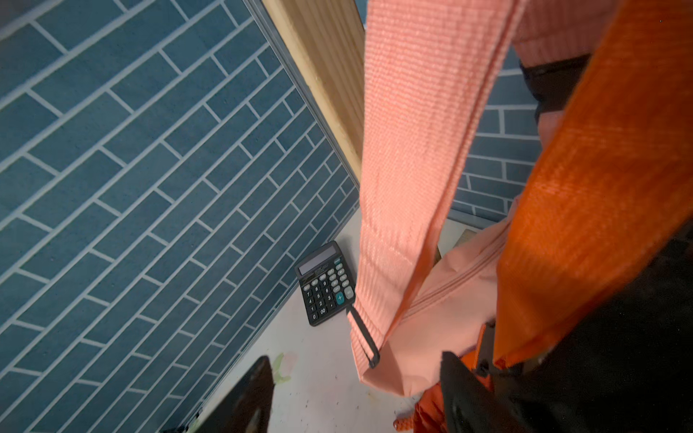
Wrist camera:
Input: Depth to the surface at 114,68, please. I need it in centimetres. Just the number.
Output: 33.8
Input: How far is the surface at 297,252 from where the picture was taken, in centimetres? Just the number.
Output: 62.8
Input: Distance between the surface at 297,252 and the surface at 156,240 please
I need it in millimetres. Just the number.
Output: 291
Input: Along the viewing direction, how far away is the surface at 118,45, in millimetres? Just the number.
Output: 335
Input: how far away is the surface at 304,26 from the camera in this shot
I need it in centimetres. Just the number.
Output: 12.4
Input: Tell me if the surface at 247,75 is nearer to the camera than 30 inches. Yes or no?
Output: yes
